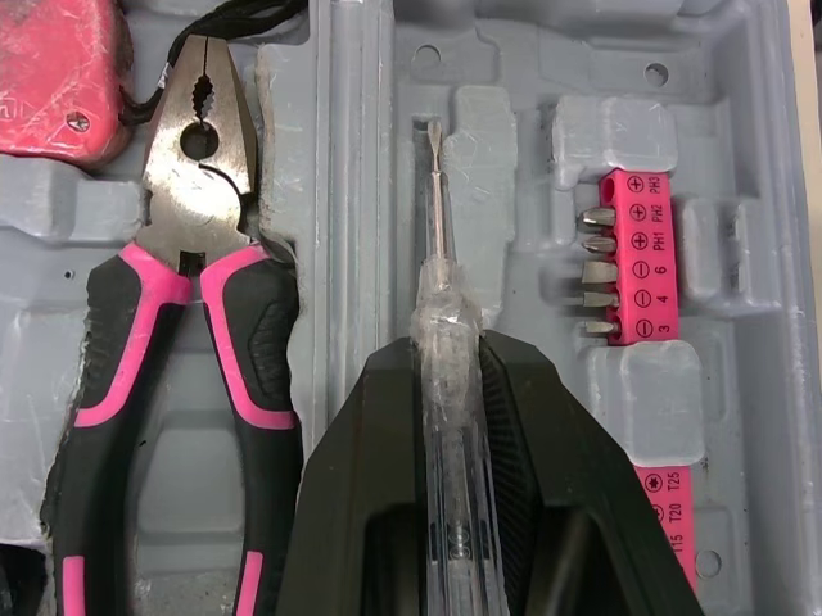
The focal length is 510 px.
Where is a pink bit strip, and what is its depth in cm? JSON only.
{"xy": [163, 288], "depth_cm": 11.1}
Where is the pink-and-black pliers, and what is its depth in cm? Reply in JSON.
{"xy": [201, 154], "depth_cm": 12.0}
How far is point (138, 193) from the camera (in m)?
0.12
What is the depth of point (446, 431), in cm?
8.8
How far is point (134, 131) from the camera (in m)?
0.13
